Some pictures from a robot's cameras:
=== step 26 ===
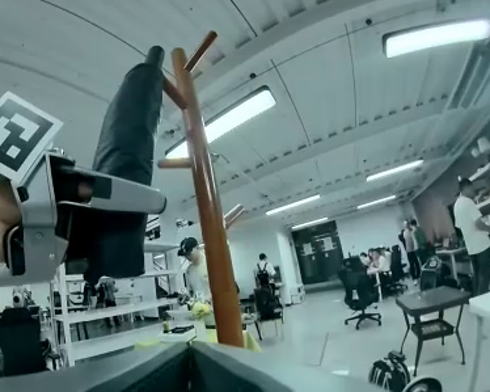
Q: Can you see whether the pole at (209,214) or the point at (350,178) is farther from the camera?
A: point at (350,178)
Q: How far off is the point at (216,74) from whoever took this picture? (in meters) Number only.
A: 1.52
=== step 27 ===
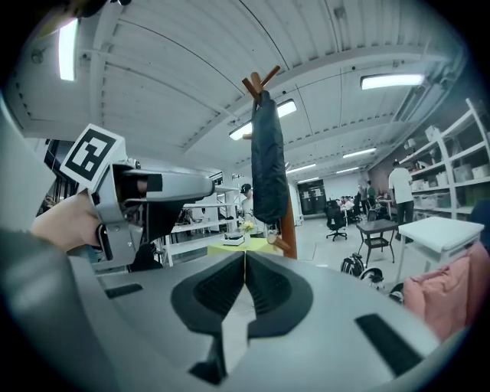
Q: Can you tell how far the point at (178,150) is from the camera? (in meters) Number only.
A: 2.44
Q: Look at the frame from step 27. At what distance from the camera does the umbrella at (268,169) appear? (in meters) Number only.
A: 0.19
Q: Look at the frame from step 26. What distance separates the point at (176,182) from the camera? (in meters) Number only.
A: 3.10
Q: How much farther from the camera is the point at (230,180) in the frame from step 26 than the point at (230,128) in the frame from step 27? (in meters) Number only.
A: 1.38
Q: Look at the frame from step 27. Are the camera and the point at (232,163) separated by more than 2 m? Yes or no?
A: Yes.
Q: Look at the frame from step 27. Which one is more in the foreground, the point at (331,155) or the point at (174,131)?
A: point at (174,131)
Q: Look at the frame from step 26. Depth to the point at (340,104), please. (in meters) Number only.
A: 2.34
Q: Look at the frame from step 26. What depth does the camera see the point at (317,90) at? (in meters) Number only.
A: 2.10
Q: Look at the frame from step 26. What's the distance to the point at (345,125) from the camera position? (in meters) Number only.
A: 2.73
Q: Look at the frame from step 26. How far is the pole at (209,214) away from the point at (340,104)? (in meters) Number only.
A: 2.65
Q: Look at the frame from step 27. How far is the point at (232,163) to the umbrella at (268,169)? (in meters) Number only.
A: 3.71
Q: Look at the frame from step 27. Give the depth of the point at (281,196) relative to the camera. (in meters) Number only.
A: 0.18
